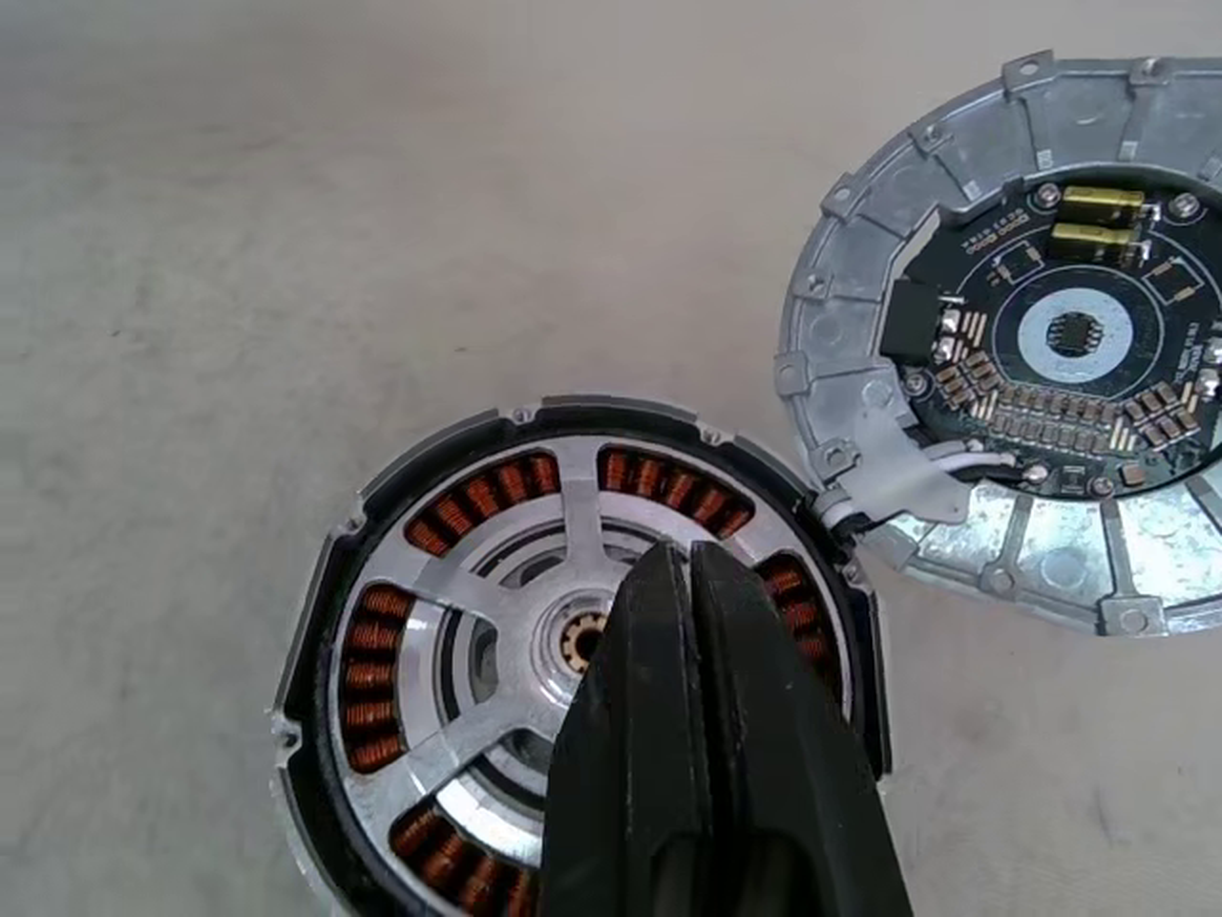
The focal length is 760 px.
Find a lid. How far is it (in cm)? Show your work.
Position in the image: (999, 358)
Edge pixels: (998, 81), (998, 597)
Span in the image = 597 − 81 = 516 px
Real span ≈ 8.4 cm
Distance = focal length × real span ÷ span in the image = 760 × 8.4 ÷ 516 = 12.4 cm
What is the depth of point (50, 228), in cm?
17.8
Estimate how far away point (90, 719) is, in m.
0.12
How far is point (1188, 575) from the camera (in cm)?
10.3
